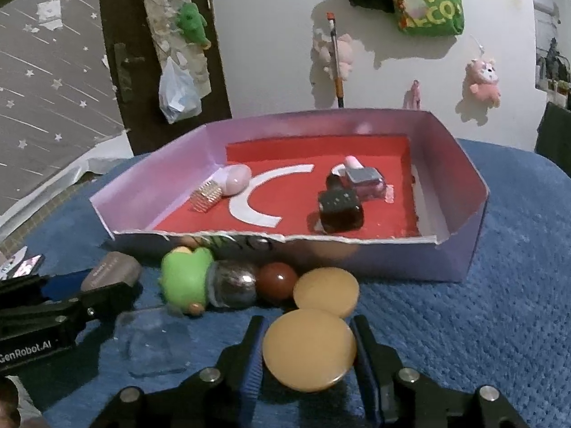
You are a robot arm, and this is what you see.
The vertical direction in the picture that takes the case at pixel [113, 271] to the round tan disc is down.
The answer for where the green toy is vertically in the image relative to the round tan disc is up.
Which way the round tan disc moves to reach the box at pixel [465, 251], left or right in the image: right.
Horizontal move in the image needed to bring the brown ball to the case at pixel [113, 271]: left.
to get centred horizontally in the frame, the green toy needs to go right.
